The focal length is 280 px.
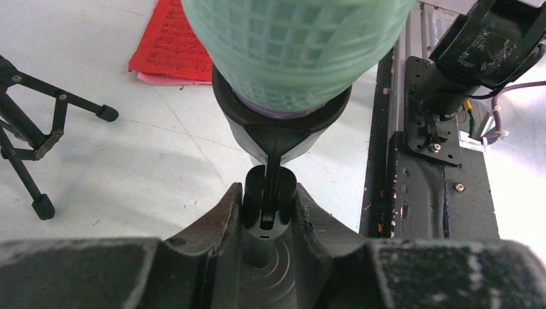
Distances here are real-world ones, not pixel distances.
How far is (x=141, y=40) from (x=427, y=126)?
1.338 feet

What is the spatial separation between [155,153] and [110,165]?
0.04 meters

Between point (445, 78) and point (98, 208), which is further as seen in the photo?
point (445, 78)

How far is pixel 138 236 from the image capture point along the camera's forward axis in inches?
9.91

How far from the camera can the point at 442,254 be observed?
0.03 meters

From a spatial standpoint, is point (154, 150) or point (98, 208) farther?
point (154, 150)

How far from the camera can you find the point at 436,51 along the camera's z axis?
31.6 centimetres

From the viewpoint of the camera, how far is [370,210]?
0.30 meters

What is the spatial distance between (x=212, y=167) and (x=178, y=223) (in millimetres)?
68

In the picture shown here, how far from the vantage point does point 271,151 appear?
0.312ft

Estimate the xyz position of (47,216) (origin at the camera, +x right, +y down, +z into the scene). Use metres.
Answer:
(-0.200, 0.054, 0.242)

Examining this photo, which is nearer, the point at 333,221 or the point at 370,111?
the point at 333,221

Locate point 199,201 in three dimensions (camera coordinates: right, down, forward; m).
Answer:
(-0.075, 0.046, 0.278)

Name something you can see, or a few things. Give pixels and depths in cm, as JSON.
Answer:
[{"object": "mint microphone", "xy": [296, 45], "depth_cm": 5.0}, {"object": "round-base mic mount", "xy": [283, 122], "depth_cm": 8.7}]

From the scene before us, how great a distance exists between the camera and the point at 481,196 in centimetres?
32.0

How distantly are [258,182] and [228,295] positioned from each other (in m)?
0.05

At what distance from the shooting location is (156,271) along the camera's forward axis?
0.123 feet

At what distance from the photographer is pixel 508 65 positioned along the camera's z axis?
0.27 meters
